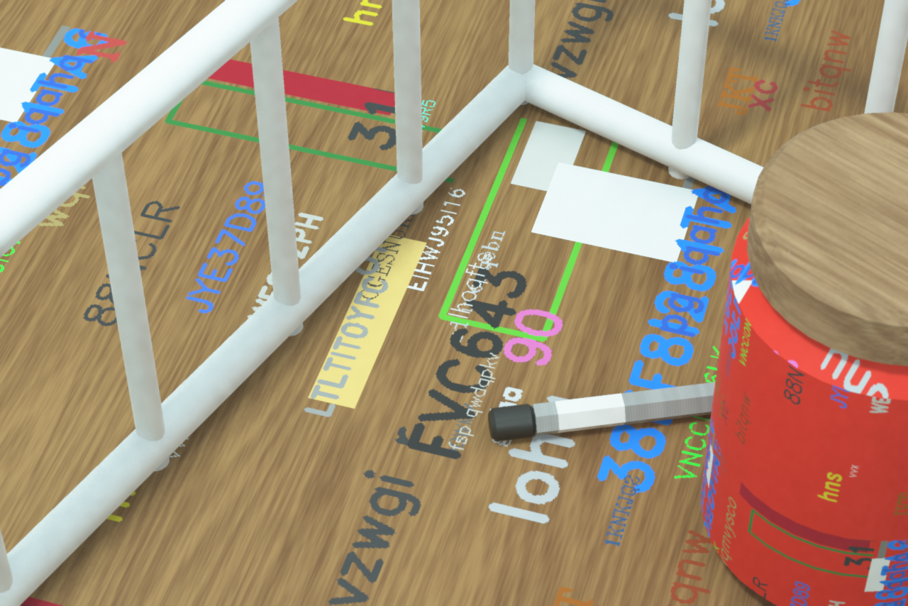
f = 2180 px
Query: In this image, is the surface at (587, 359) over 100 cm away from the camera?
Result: No
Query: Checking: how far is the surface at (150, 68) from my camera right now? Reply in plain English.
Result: Looking through the camera, the surface at (150, 68) is about 44.8 cm away.
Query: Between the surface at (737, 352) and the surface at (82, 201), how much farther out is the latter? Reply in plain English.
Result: Along the optical axis, the surface at (82, 201) lies beyond the surface at (737, 352) by 13.1 cm.
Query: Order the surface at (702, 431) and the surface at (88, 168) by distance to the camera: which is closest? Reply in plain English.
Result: Depth-wise, of the surface at (702, 431) and the surface at (88, 168), the nearer is the surface at (88, 168).
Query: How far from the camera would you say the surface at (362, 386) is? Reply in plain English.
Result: The camera sees the surface at (362, 386) at a depth of 53.4 cm.
